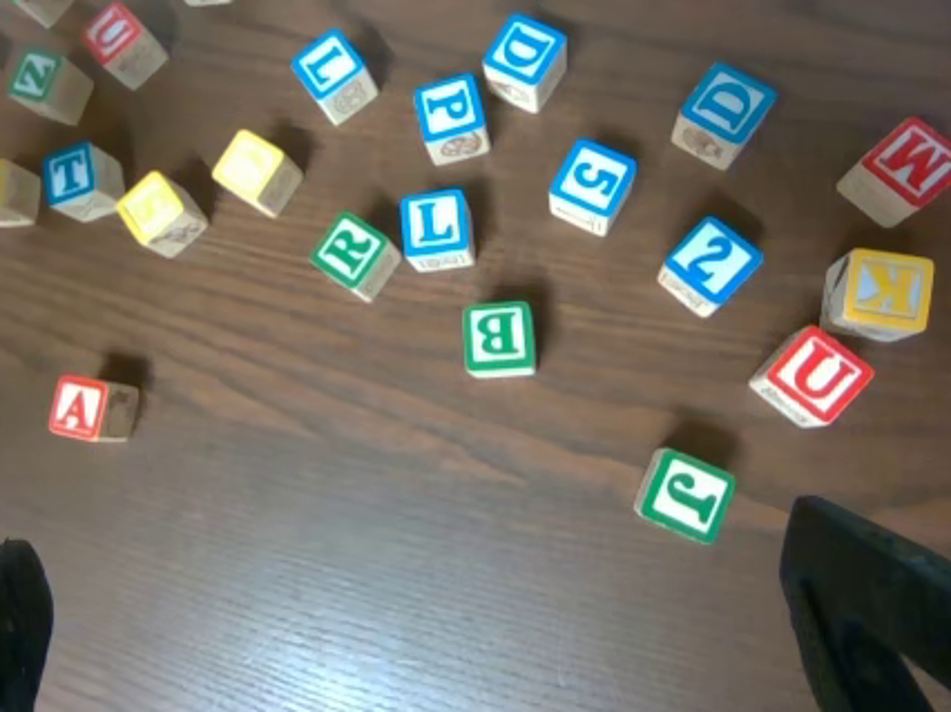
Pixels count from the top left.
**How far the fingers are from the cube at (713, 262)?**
The Euclidean distance from the gripper fingertips to the cube at (713, 262) is 26.0 cm.

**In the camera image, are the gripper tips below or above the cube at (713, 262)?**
The gripper tips appear below the cube at (713, 262) in the camera image.

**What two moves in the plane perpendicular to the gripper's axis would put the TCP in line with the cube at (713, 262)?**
The sideways and vertical offset from the gripper's axis to the cube at (713, 262) is 13.6 cm right and 3.6 cm down.

